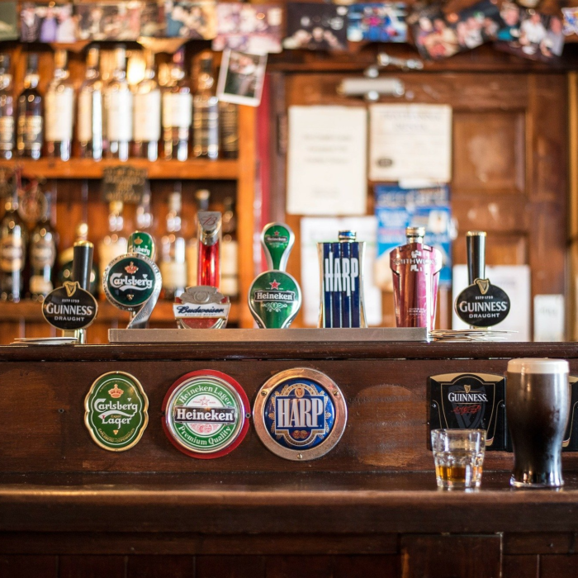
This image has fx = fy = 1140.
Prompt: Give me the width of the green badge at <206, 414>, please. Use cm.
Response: 13.5

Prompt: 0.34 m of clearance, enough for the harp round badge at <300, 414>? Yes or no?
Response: yes

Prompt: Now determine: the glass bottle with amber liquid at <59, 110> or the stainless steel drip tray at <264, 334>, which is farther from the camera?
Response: glass bottle with amber liquid

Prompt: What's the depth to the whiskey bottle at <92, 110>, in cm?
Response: 293.5

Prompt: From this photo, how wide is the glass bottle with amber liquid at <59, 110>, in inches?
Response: 2.8

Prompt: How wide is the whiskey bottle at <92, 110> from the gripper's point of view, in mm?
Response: 64

